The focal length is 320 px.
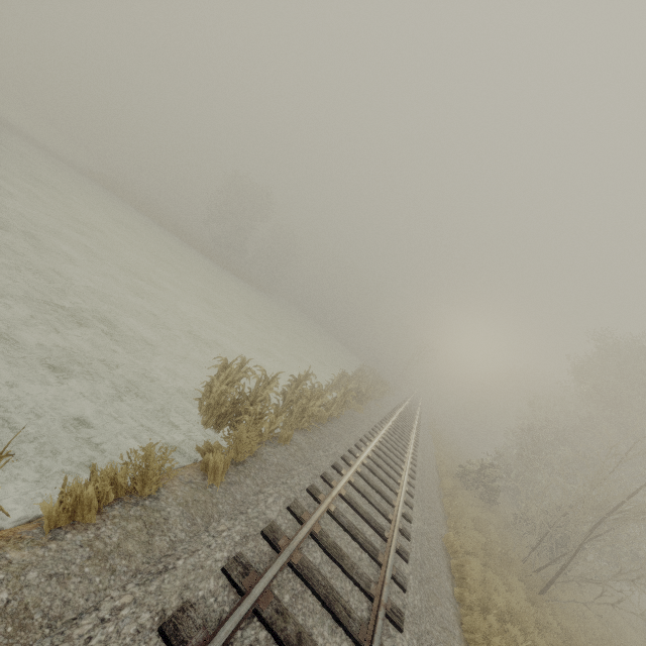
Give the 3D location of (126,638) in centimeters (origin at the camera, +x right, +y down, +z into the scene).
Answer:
(-169, 272, 278)

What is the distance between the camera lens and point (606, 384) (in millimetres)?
22844

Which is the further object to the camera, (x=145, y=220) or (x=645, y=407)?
(x=145, y=220)

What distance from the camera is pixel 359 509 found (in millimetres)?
7426

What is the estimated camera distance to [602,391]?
68.3ft

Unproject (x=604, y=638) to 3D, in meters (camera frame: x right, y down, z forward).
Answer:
(9.82, 11.02, 11.28)

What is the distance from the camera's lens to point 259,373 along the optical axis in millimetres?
14727

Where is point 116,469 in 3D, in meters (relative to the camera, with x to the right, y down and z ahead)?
(-2.68, 1.91, 4.19)

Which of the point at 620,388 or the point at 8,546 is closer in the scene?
the point at 8,546

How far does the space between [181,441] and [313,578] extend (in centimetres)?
396

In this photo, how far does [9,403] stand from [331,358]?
99.8 feet

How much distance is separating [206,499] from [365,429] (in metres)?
10.3

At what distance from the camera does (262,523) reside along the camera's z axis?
5.07m

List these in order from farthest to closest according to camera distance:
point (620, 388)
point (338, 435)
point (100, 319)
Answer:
point (620, 388) > point (338, 435) > point (100, 319)

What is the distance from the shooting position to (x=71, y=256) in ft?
39.2

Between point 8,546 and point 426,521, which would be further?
point 426,521

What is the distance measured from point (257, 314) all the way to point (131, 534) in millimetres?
25831

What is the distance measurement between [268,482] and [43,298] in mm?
7500

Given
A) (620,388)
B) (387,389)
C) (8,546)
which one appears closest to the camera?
(8,546)

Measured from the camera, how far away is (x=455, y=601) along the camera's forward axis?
24.4ft
